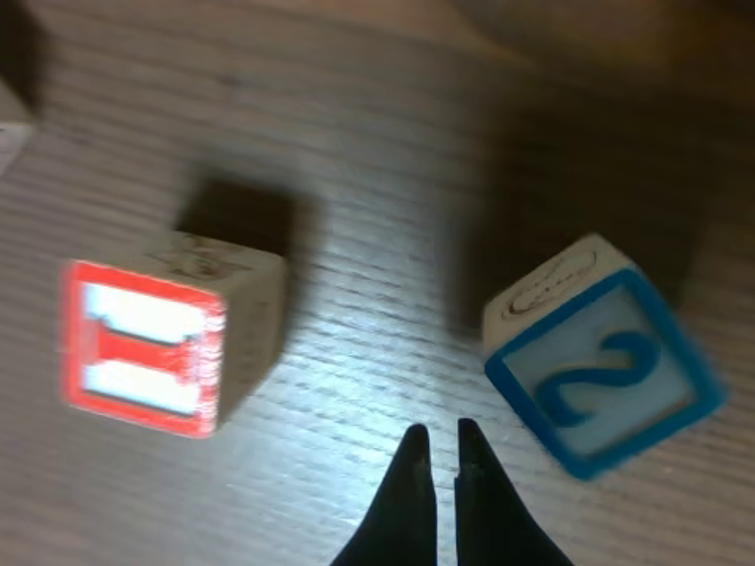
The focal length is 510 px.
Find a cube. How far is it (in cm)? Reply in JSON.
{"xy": [600, 374], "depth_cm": 8.2}
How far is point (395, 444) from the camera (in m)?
0.126
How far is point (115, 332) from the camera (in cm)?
9.2
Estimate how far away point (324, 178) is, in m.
0.111
